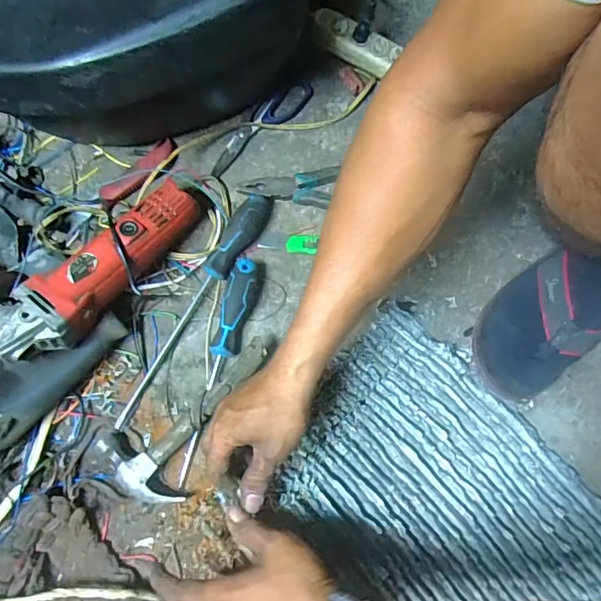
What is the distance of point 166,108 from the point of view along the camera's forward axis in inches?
21.88

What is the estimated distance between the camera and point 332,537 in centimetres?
46.9

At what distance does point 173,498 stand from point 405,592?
24.4 cm

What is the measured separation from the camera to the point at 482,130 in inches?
13.80

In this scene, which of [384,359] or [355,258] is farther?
[384,359]

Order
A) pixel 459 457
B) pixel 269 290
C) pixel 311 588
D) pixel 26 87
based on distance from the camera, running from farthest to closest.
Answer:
1. pixel 269 290
2. pixel 459 457
3. pixel 26 87
4. pixel 311 588

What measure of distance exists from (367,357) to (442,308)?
112 mm

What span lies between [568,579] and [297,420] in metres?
0.332

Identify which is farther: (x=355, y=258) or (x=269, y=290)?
(x=269, y=290)

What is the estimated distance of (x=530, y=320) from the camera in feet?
1.753

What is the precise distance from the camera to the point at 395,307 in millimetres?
584

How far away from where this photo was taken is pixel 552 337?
0.522 metres

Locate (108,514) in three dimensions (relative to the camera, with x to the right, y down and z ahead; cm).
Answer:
(-20.5, 22.8, 51.9)

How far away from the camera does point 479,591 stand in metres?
0.473

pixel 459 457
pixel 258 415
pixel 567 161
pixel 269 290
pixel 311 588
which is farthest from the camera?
pixel 269 290

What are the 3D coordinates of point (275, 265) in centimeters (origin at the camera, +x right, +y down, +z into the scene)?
(-3.1, -4.2, 60.2)

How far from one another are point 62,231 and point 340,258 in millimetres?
396

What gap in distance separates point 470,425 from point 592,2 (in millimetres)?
408

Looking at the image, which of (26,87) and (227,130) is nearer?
(26,87)

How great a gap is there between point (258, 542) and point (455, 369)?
0.284m

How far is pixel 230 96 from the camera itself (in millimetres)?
591

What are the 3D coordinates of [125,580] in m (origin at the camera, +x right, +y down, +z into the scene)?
(-0.177, 0.284, 0.493)

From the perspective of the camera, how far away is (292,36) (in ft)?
1.657
